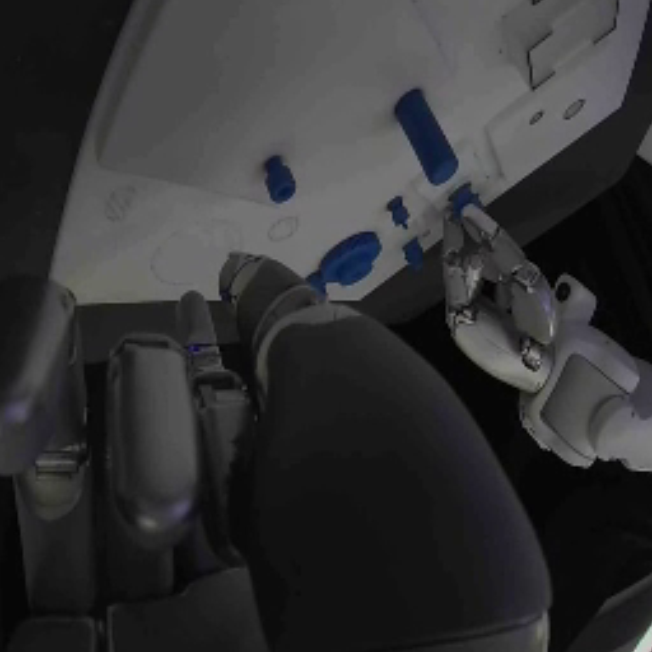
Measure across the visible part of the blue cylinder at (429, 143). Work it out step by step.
Real span ≈ 4.2 cm
Edges: (405, 94), (447, 179)
Apparent span = √((447 − 405)² + (179 − 94)²) = 95 px
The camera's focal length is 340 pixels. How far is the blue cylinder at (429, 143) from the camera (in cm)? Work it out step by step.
Depth = focal length × real span ÷ apparent span = 340 × 4.2 ÷ 95 = 15.0 cm
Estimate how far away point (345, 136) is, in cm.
16.1
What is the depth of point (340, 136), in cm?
16.0
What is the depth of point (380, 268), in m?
0.41
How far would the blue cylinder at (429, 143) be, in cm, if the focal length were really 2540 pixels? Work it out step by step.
Depth = focal length × real span ÷ apparent span = 2540 × 4.2 ÷ 95 = 112.3 cm
